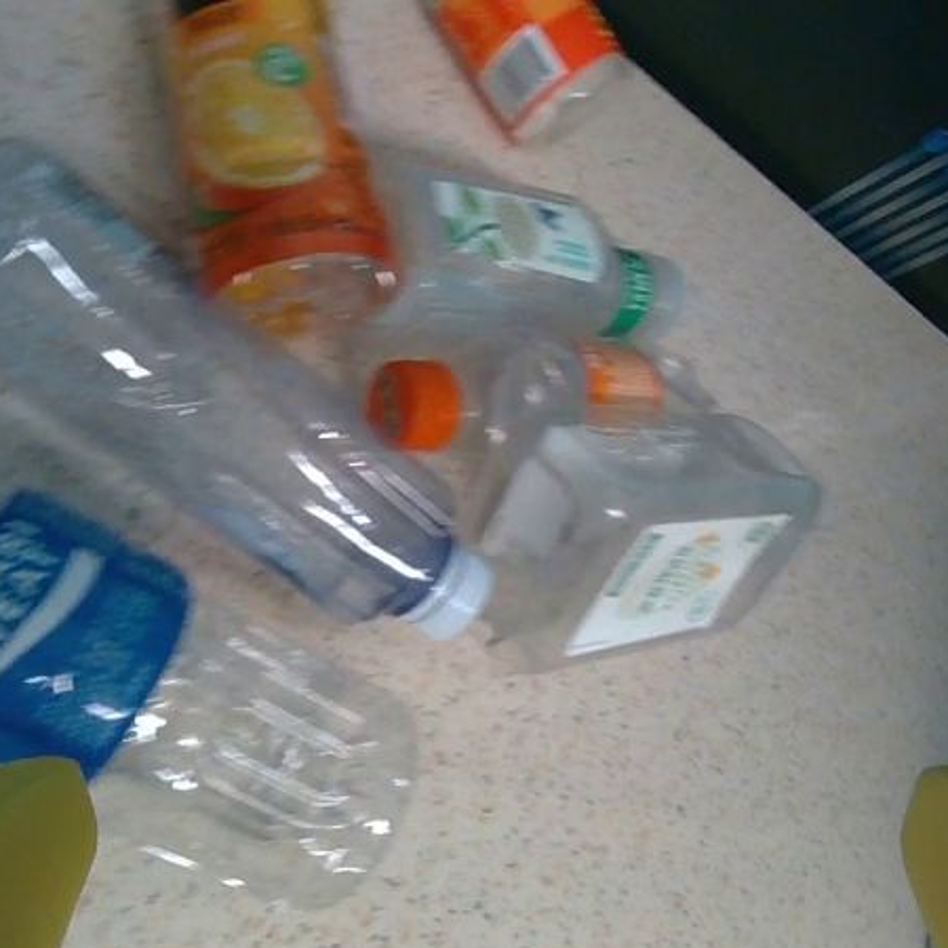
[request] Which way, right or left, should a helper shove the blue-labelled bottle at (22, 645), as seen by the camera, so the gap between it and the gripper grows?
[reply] left
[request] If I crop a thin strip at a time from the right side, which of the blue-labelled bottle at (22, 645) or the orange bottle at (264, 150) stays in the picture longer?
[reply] the blue-labelled bottle
